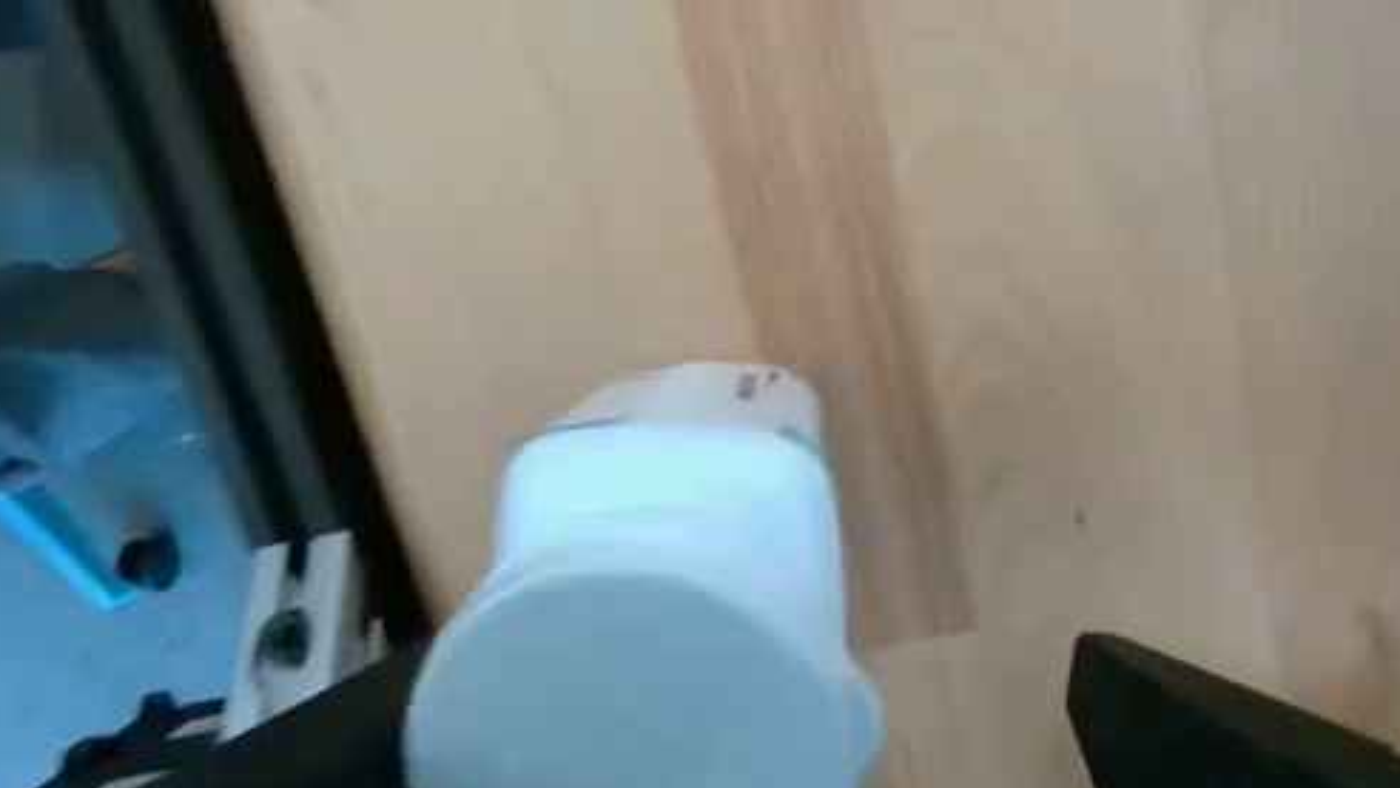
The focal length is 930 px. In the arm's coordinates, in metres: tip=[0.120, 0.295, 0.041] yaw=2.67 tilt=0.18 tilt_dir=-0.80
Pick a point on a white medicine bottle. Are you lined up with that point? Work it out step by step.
White medicine bottle: at (647, 684)
Spot straight below the gripper: (795, 669)
Error right in the picture: about -0.010 m
Error up in the picture: about 0.015 m
Picture right, in the arm's axes = (cos(yaw), sin(yaw)) = (cos(2.67), sin(2.67)) = (-0.891, 0.454)
Picture up, in the arm's axes = (-sin(yaw), cos(yaw)) = (-0.454, -0.891)
Move = error right * picture right + error up * picture up = -0.010 * (-0.891, 0.454) + 0.015 * (-0.454, -0.891) = (0.002, -0.018) m
New position = tip + move = (0.120, 0.295) + (0.002, -0.018) = (0.122, 0.277) m
Length of the move = sqrt(0.002^2 + (-0.018)^2) = 0.018 m
Lined up (within 0.02 m)? 0.018 < 0.02, so yes
